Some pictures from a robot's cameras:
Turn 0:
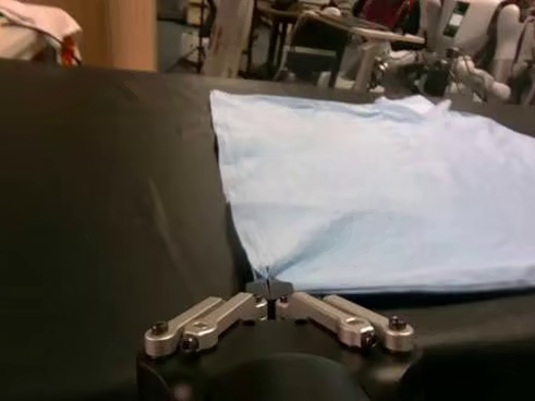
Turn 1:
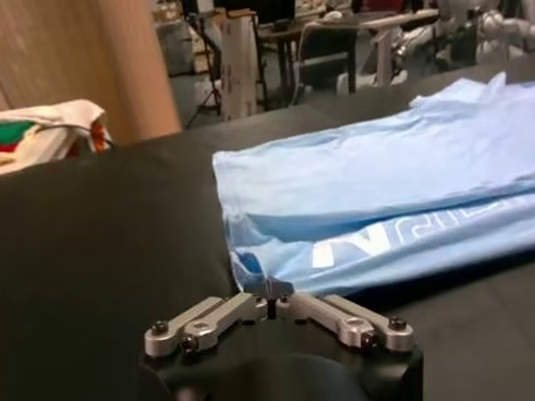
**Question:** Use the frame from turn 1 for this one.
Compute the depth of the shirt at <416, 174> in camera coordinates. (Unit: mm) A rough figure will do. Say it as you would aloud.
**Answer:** three hundred seventy-four millimetres

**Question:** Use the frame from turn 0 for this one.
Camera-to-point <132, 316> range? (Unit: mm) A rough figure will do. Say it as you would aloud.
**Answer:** two hundred twenty-four millimetres

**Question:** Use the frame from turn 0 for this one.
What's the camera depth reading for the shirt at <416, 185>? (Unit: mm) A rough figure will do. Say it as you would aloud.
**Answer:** four hundred ten millimetres

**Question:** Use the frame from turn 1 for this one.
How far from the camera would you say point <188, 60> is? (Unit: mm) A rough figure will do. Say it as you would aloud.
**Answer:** five thousand four hundred eighty-nine millimetres

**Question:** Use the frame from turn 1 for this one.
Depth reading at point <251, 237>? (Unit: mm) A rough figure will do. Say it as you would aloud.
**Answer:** two hundred ninety-seven millimetres

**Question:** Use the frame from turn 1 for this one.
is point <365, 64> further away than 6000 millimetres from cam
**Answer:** nope

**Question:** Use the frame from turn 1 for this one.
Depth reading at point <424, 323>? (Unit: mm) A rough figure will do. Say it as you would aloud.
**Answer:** two hundred thirty millimetres

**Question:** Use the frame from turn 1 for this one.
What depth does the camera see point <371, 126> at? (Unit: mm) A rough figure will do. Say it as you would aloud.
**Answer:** four hundred eighty-three millimetres

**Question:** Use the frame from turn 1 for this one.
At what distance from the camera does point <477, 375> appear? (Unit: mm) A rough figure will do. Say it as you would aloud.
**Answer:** one hundred ninety-seven millimetres

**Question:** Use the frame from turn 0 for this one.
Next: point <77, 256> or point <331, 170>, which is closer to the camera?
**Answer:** point <77, 256>

